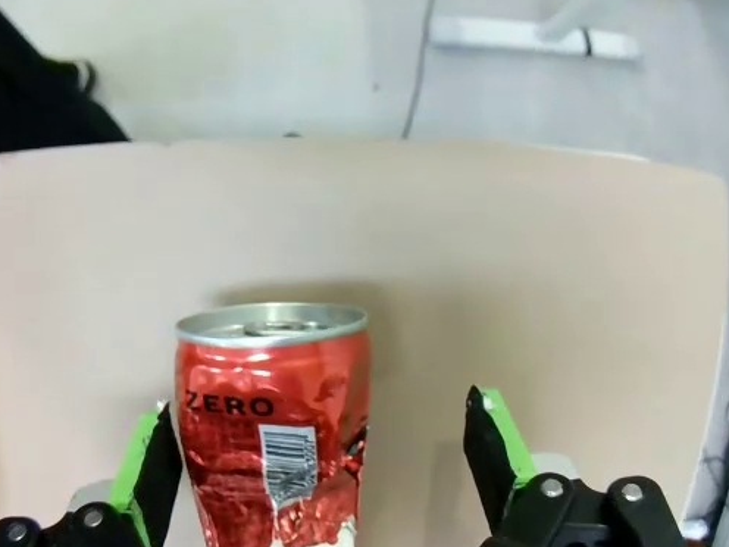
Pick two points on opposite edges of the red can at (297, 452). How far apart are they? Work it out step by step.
Physical span ≈ 4.7 cm
Edge pixels: (184, 452), (363, 452)
Apparent span = 363 - 184 = 179 px
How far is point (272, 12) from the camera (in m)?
1.06
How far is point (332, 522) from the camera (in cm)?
13.3
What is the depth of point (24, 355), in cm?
16.4
